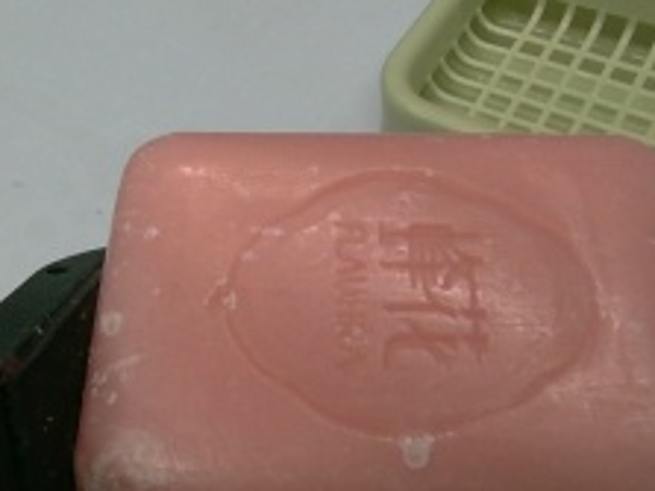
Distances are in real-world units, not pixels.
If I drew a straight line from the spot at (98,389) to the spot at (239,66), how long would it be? 19.4 cm
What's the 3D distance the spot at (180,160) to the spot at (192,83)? 17.1 cm
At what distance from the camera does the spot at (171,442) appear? 6.7 cm
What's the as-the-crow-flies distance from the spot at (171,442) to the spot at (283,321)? 1.7 cm
